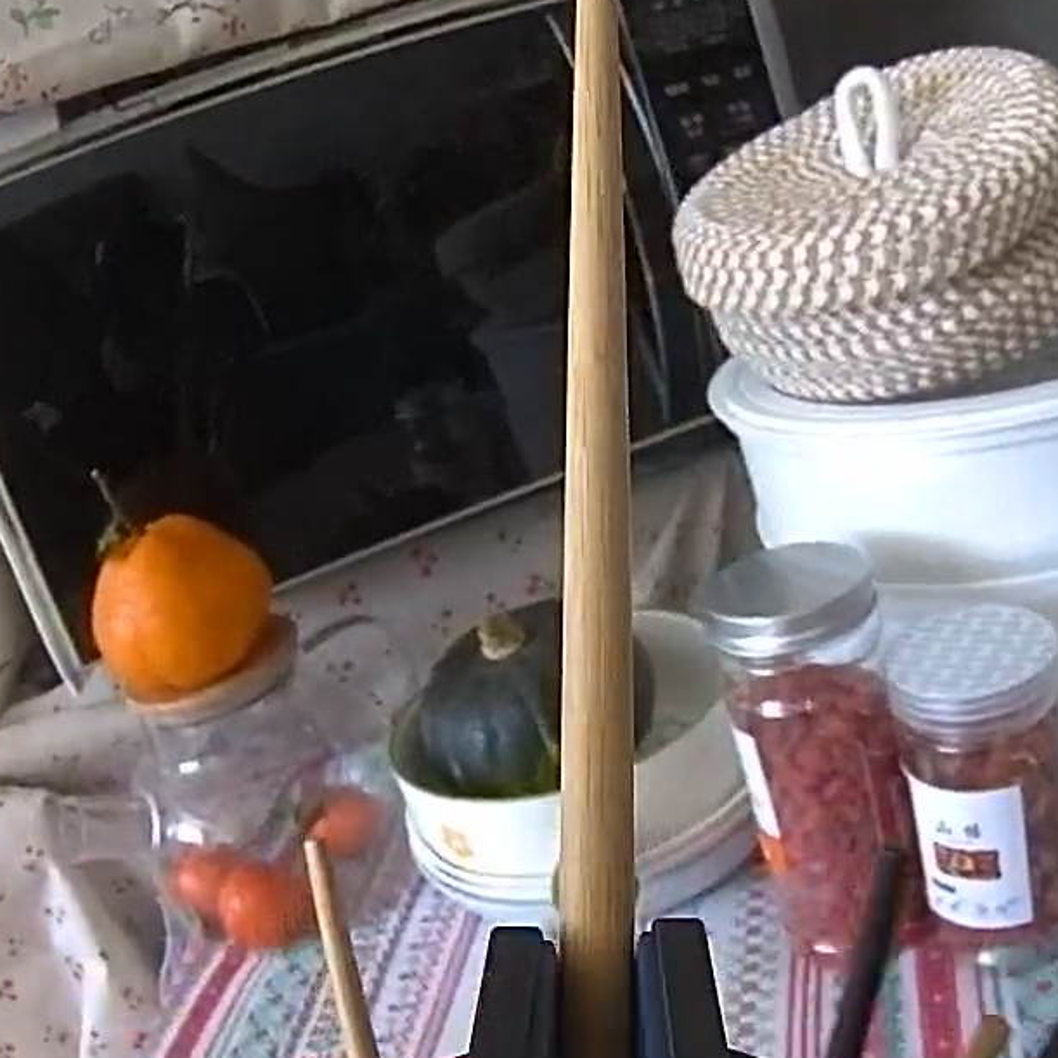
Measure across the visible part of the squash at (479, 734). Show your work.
Real size ≈ 7.5 cm
Opposite edges: (479, 622), (479, 797)
Size in the image = 797 - 622 = 175 px
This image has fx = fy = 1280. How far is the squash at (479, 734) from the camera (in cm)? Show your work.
Distance = focal length × real size / size in the image = 1280 × 7.5 / 175 = 54.9 cm
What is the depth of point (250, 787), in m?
0.561
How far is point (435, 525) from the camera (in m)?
0.673
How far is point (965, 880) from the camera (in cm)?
41.7
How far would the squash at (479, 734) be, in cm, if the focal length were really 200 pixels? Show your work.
Distance = focal length × real size / size in the image = 200 × 7.5 / 175 = 8.6 cm
